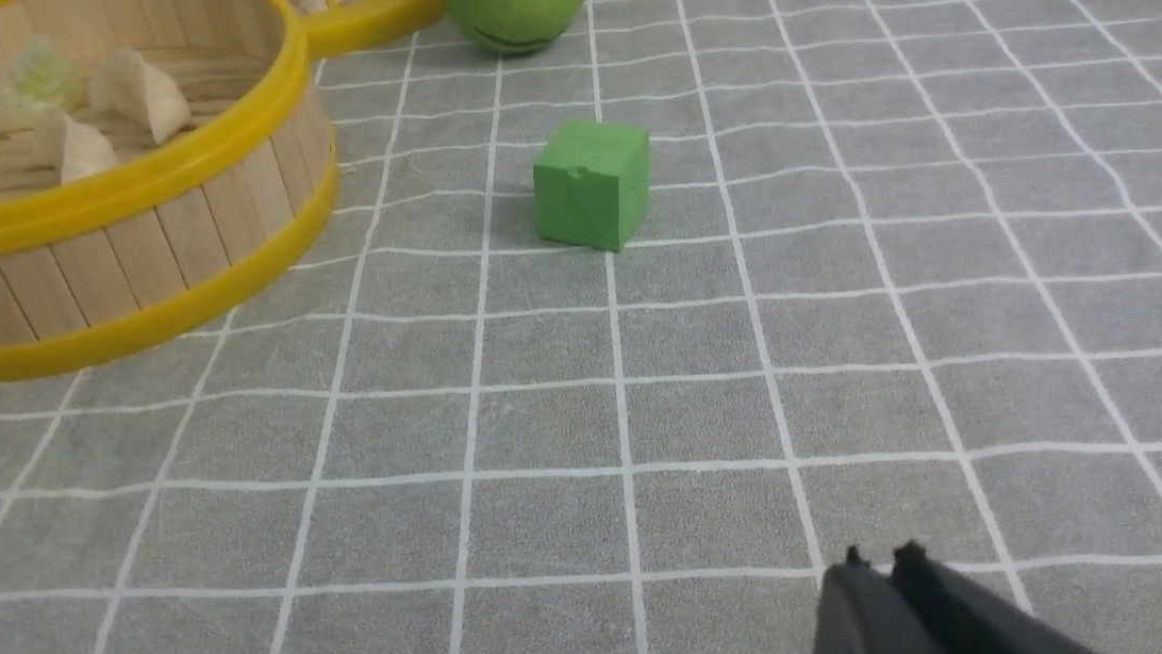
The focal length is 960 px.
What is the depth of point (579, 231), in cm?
37.6
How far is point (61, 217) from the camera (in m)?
0.321
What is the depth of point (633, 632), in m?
0.252
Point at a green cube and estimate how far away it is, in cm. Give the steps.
Pixel: (594, 182)
Endpoints: (582, 245), (599, 123)
Span in the image = sqrt((599 - 582)**2 + (245 - 123)**2) = 123 px
True span ~ 4.7 cm
Depth = focal length * true span / span in the image = 960 * 4.7 / 123 = 36.7 cm
